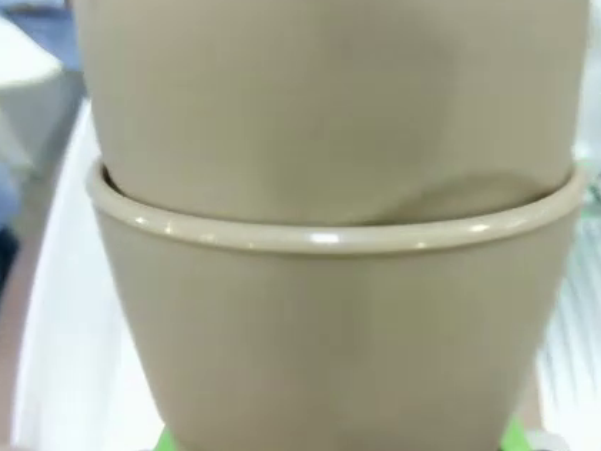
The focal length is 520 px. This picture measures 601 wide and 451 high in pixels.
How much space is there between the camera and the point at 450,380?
0.239 ft

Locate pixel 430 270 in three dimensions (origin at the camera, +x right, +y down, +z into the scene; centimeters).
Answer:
(1.6, 0.5, 6.2)

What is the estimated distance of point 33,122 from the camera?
6.594ft

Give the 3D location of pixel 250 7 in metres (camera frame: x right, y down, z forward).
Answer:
(-0.005, -0.023, 0.052)

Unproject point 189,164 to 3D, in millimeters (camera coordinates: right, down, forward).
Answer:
(-14, -7, 62)

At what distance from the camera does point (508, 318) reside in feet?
0.234

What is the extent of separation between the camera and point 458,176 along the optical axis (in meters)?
0.062

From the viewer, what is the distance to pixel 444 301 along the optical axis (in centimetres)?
6.5

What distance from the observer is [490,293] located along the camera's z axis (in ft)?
0.219

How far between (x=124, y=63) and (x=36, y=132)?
232.1 centimetres

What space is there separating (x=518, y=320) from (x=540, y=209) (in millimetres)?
18

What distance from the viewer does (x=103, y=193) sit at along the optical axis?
0.071m

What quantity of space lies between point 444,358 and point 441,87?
1.48 inches

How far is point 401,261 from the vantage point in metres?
0.061

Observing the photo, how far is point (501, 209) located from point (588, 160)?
2.596 ft

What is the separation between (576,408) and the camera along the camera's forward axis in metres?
0.565

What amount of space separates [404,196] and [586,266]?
76.3 cm
